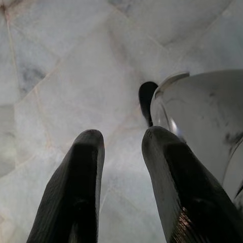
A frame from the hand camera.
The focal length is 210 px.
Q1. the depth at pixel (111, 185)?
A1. ~689 mm

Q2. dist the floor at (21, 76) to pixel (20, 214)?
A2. ~498 mm

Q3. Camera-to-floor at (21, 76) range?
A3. ~671 mm

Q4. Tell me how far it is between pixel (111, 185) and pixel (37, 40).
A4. ~537 mm

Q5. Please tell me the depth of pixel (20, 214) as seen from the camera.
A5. ~730 mm

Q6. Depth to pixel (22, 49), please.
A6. ~662 mm

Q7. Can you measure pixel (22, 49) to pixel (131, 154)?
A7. ~501 mm

